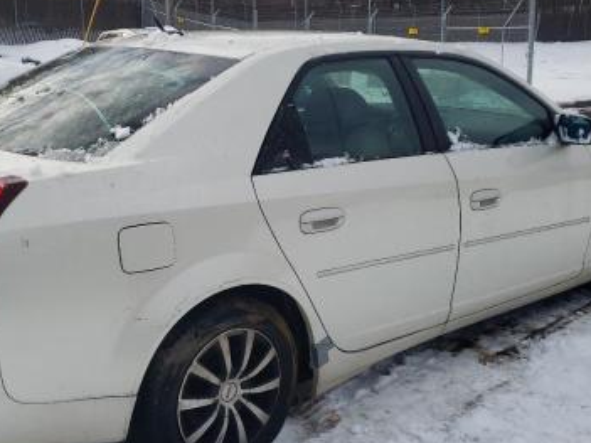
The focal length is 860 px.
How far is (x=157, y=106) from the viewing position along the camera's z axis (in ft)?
10.4

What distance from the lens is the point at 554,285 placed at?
15.7ft

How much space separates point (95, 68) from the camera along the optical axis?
375 cm

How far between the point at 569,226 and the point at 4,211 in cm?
319

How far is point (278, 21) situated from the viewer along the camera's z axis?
46.1 metres

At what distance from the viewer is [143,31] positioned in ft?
14.5

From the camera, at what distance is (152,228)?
111 inches

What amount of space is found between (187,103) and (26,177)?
29.0 inches

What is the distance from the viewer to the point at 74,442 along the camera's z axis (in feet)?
9.23

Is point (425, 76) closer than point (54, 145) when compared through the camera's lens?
No

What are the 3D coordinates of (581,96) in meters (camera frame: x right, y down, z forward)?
(6.59, -2.86, 20.58)

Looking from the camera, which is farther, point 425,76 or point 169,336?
point 425,76

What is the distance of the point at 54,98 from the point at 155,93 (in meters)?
0.51

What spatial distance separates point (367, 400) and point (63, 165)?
5.98 feet

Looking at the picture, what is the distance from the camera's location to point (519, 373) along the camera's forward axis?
13.8ft

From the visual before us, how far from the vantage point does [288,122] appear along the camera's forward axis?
3.39m

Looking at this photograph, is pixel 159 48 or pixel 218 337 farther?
pixel 159 48

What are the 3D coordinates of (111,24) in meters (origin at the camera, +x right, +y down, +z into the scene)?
(-7.58, -8.10, 35.29)

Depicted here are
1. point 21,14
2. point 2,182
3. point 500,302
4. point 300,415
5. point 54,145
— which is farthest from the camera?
point 21,14

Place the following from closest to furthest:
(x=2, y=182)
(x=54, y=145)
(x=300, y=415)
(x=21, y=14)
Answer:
(x=2, y=182), (x=54, y=145), (x=300, y=415), (x=21, y=14)

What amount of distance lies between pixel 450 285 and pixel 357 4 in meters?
52.1

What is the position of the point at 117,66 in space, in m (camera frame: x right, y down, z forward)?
(-0.77, -0.67, 3.69)

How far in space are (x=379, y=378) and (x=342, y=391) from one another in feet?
0.82
